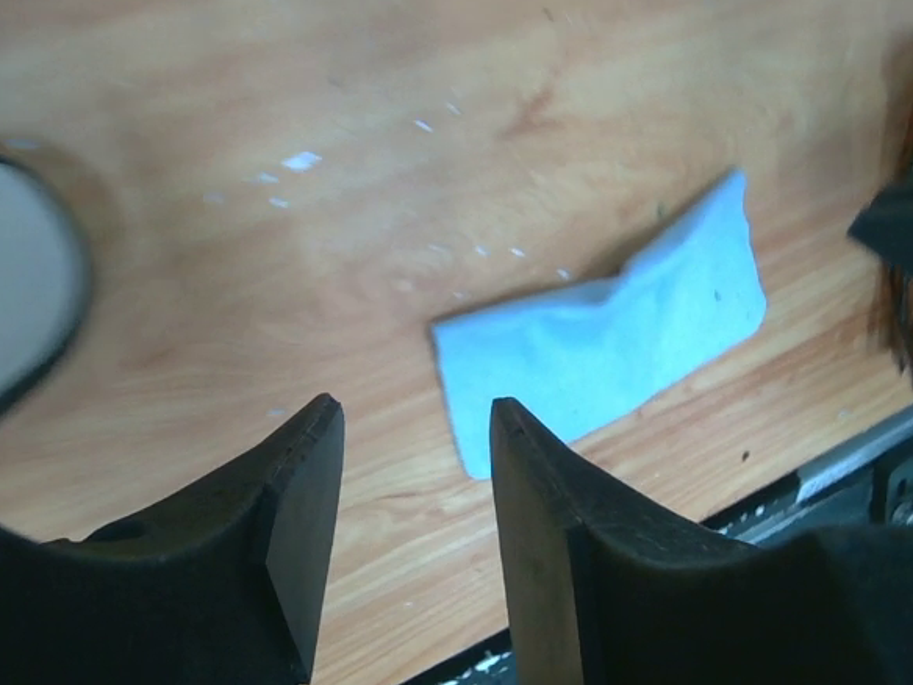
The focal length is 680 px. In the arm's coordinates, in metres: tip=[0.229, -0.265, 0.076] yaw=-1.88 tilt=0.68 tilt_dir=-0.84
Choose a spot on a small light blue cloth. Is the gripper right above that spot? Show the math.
Small light blue cloth: at (580, 349)
Going straight down, the gripper lands at: (331, 317)
Error right in the image ≈ 0.094 m
Error up in the image ≈ -0.021 m
Image right, in the arm's axes = (cos(yaw), sin(yaw)) = (cos(-1.88), sin(-1.88)) = (-0.304, -0.953)
Image up, in the arm's axes = (-sin(yaw), cos(yaw)) = (0.953, -0.304)
Move = error right · image right + error up · image up = 0.094 · (-0.304, -0.953) + (-0.021) · (0.953, -0.304) = (-0.049, -0.083) m
Target = tip + move = (0.229, -0.265) + (-0.049, -0.083) = (0.180, -0.348) m
Distance to move = √((-0.049)² + (-0.083)²) = 0.096 m
Lined up (within 0.02 m)? 0.096 ≥ 0.02, so no
